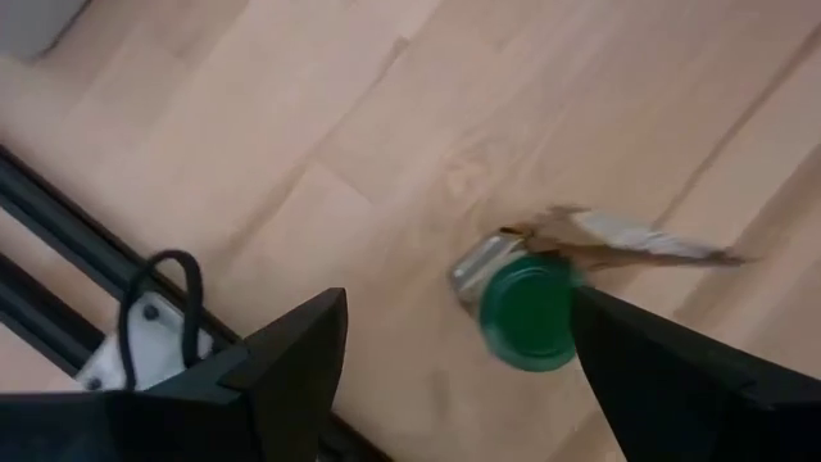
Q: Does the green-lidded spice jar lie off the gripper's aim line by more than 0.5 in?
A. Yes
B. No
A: A
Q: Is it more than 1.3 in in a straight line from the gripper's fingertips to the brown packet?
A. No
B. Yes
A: B
